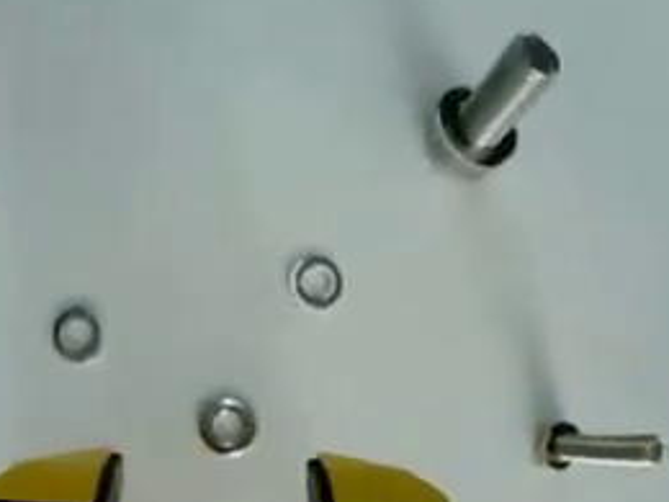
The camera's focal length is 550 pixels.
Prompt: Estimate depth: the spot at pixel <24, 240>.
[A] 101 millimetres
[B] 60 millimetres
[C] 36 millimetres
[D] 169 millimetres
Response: D

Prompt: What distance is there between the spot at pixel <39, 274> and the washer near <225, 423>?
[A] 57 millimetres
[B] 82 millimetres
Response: B

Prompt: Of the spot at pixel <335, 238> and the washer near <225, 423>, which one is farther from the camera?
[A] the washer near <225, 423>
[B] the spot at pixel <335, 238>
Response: B

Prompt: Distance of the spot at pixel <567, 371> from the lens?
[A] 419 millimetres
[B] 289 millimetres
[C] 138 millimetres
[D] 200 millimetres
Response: D

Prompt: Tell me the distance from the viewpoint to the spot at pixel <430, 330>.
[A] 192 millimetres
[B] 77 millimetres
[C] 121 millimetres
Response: A

